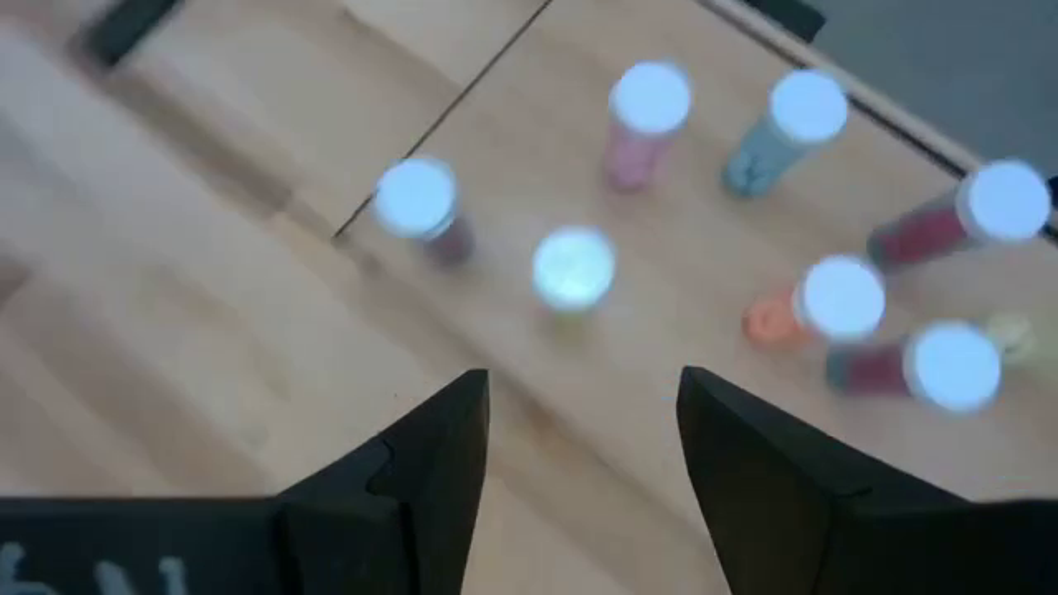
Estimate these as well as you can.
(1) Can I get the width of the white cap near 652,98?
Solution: 2.8 centimeters
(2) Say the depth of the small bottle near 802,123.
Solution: 18.1 centimeters
